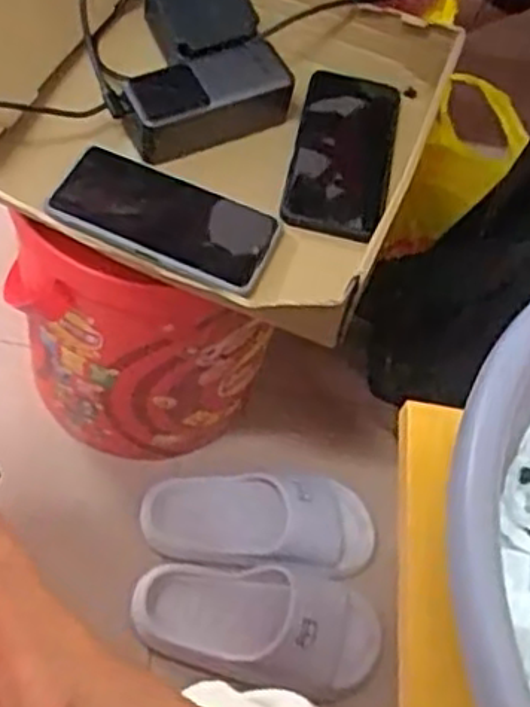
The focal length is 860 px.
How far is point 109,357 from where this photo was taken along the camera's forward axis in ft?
2.37

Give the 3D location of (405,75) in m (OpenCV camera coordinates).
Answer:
(0.122, -0.240, 0.734)

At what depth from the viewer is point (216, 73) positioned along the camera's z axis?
64.5 centimetres

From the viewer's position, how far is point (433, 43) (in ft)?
2.31

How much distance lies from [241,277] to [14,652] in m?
0.41

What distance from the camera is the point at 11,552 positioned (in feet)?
0.83

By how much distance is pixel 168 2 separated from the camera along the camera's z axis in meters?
0.66

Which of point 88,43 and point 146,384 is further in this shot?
point 146,384

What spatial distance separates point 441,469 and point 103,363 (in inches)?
14.87

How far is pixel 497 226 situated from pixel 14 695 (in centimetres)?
63.3

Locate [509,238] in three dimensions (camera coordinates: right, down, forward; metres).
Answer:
(0.211, -0.102, 0.770)

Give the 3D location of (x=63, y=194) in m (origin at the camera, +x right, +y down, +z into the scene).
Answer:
(-0.150, -0.118, 0.623)

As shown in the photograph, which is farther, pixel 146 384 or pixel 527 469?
pixel 146 384

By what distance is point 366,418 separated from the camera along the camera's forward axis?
3.189 ft

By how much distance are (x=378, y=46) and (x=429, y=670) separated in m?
0.51

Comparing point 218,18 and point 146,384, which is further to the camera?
point 146,384

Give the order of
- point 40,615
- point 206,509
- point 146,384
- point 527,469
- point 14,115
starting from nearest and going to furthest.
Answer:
point 40,615, point 527,469, point 14,115, point 146,384, point 206,509

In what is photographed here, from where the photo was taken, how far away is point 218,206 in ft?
2.11

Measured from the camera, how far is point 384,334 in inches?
34.60

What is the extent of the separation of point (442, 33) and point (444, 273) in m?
0.23

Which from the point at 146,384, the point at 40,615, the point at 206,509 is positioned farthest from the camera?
the point at 206,509

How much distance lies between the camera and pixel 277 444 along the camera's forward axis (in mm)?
981

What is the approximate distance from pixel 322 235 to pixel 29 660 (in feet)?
1.52
